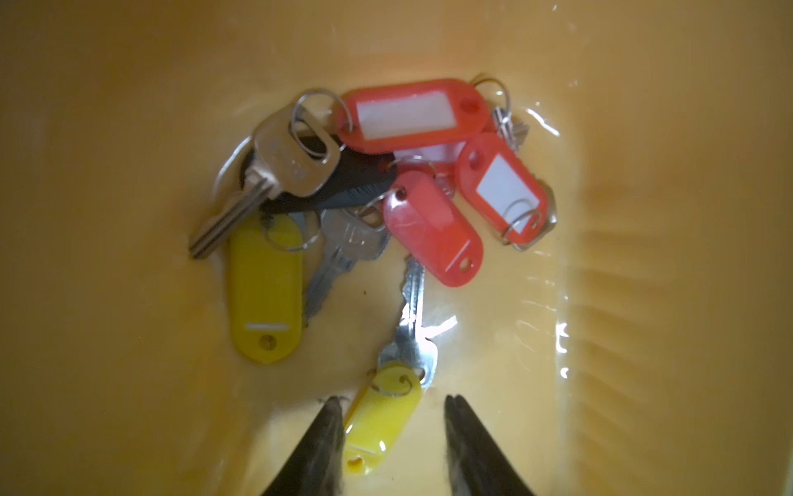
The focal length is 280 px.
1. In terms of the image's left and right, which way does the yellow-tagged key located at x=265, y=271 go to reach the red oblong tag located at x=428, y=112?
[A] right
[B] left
A
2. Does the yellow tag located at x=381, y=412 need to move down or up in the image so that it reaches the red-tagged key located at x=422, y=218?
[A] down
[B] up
B
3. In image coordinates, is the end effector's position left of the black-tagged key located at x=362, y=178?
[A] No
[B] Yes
A
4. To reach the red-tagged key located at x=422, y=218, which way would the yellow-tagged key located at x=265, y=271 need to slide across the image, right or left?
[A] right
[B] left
A
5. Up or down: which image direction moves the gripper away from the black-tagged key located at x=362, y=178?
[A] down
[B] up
A
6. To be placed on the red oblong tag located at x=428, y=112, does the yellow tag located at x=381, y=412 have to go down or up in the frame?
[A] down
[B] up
B
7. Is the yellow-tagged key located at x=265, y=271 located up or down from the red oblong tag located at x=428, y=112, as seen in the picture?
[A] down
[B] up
A
